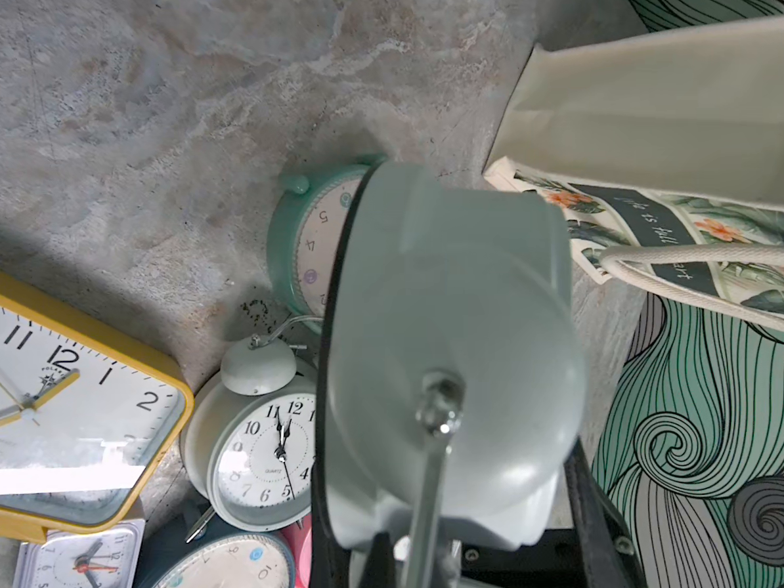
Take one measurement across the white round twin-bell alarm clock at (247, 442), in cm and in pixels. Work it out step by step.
Actual span ≈ 12.7 cm
Endpoints: (247, 339), (247, 529)
Apparent span = 529 - 339 = 190 px
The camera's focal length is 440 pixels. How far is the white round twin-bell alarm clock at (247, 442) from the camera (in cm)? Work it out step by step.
Depth = focal length * actual span / apparent span = 440 * 12.7 / 190 = 29.4 cm
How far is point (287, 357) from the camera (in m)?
0.299
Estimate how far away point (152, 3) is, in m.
0.253
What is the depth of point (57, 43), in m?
0.233
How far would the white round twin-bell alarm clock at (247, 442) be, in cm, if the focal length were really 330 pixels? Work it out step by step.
Depth = focal length * actual span / apparent span = 330 * 12.7 / 190 = 22.1 cm
